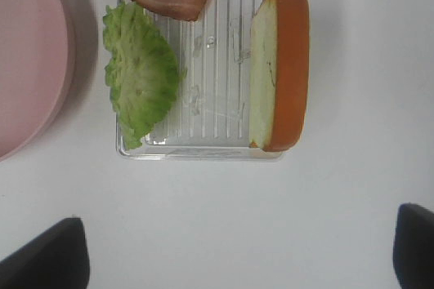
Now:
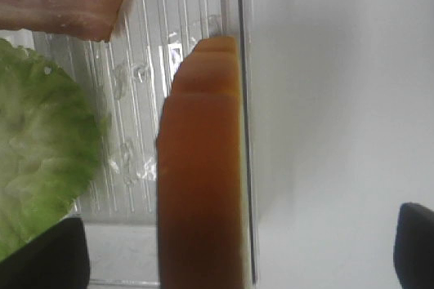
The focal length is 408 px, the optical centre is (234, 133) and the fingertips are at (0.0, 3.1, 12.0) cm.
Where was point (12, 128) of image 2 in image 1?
[134, 62]
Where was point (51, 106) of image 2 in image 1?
[153, 58]
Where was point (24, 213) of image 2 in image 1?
[131, 118]
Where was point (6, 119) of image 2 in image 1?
[133, 55]
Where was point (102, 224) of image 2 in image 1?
[169, 145]
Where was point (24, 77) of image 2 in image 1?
[143, 35]
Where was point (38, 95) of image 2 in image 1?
[148, 48]
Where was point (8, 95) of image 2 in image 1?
[135, 43]
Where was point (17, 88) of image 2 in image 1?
[139, 40]
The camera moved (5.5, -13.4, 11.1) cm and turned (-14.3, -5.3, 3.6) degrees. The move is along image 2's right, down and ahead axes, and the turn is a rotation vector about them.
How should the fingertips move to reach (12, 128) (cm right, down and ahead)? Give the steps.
Match in image 1: (134, 62)
Lens distortion: small
Without the rotation = (134, 62) rotated by (14.3, 5.3, -3.6) degrees = (160, -42)
Parallax in y = -42 - 128 = -170 px
Pixels from centre = -42 - 133 = -175 px
Depth = (focal length × move down - pixels from centre × move ahead) / parallax = (408 × (-13.4) - (-175) × 11.1) / (-170) = (-5467.2 - (-1942.5)) / (-170) = -3524.7 / (-170) = 20.7 cm
Right of the camera = (x - centre x) × depth / focal length = (12 - 234) × 20.7 / 408 = -11.3 cm
Down from the camera = (y - centre y) × depth / focal length = (128 - 133) × 20.7 / 408 = -0.3 cm
Offset = (right, down, depth) - fingertips = (-11.3, -0.3, 20.7) - (0.0, 3.1, 12.0) = (-11.3, -3.4, 8.7) cm
Between the fingers? no
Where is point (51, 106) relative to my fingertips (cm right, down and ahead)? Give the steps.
Match in image 1: (153, 58)
Lens distortion: small
Without the rotation = (153, 58) rotated by (14.3, 5.3, -3.6) degrees = (179, -48)
Parallax in y = -48 - 106 = -154 px
Pixels from centre = -48 - 133 = -181 px
Depth = (focal length × move down - pixels from centre × move ahead) / parallax = (408 × (-13.4) - (-181) × 11.1) / (-154) = (-5467.2 - (-2009.1)) / (-154) = -3458.1 / (-154) = 22.5 cm
Right of the camera = (x - centre x) × depth / focal length = (51 - 234) × 22.5 / 408 = -10.1 cm
Down from the camera = (y - centre y) × depth / focal length = (106 - 133) × 22.5 / 408 = -1.5 cm
Offset = (right, down, depth) - fingertips = (-10.1, -1.5, 22.5) - (0.0, 3.1, 12.0) = (-10.1, -4.6, 10.5) cm
Between the fingers? no
